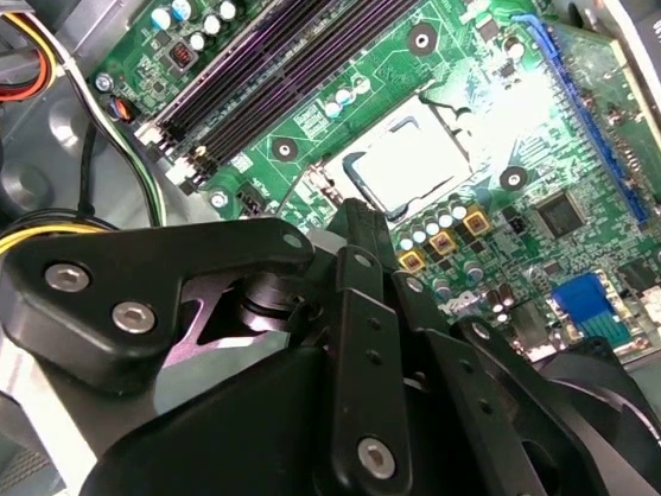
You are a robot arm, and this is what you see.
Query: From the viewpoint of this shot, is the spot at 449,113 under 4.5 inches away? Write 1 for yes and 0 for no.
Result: 0
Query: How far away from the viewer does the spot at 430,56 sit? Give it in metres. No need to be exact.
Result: 0.20 metres
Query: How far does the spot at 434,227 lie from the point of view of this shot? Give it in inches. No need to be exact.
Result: 9 inches
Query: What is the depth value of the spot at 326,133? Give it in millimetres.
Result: 216 millimetres
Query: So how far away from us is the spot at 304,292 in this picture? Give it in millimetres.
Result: 112 millimetres
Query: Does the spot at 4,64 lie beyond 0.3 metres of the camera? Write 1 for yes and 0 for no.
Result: 0
